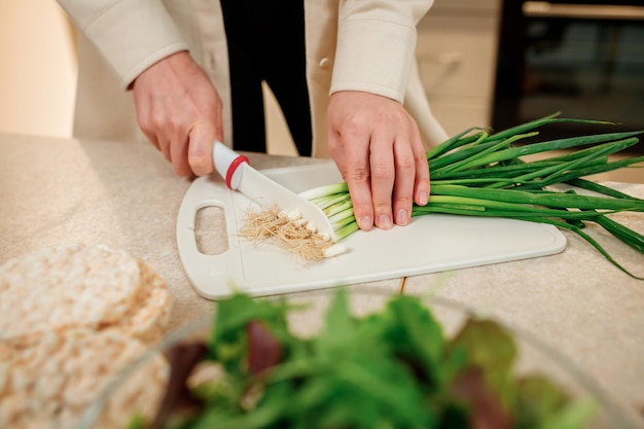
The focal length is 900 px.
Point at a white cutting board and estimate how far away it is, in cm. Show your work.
Location: (362, 246)
Edge pixels: (177, 243), (563, 243)
Apparent span = 563 - 177 = 386 px
Physical span ≈ 34.1 cm
Distance from the camera = focal length · physical span / apparent span = 900 · 34.1 / 386 = 79.5 cm
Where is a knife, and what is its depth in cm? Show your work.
Location: (265, 188)
Edge pixels: (212, 154), (334, 231)
Apparent span = √((334 - 212)² + (231 - 154)²) = 144 px
Physical span ≈ 14.1 cm
Distance from the camera = focal length · physical span / apparent span = 900 · 14.1 / 144 = 88.1 cm
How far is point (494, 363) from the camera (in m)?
0.538
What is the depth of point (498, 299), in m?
0.738
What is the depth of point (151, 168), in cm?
98.9
